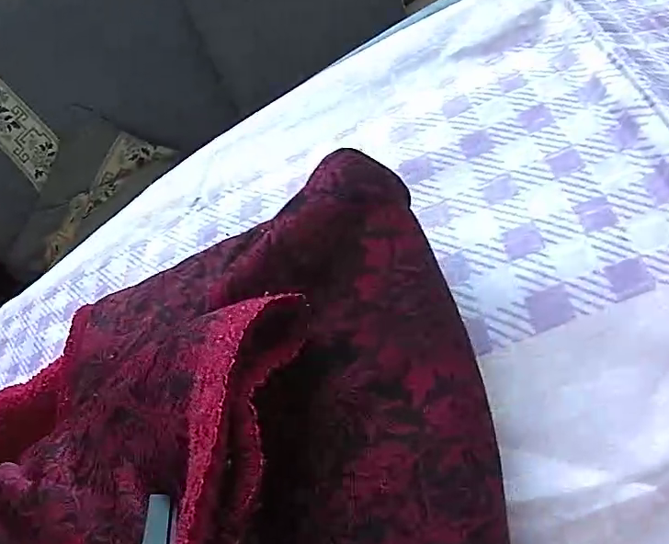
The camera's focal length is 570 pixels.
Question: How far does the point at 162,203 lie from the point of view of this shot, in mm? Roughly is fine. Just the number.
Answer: 297

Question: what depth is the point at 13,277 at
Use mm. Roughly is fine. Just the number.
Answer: 1104

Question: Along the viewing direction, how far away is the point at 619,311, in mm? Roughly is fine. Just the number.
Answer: 133

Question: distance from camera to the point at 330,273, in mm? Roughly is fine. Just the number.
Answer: 134

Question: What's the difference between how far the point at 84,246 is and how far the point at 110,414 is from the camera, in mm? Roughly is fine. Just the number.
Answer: 188

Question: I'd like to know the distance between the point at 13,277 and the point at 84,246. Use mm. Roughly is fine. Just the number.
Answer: 953

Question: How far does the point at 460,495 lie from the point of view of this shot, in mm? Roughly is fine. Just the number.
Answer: 97

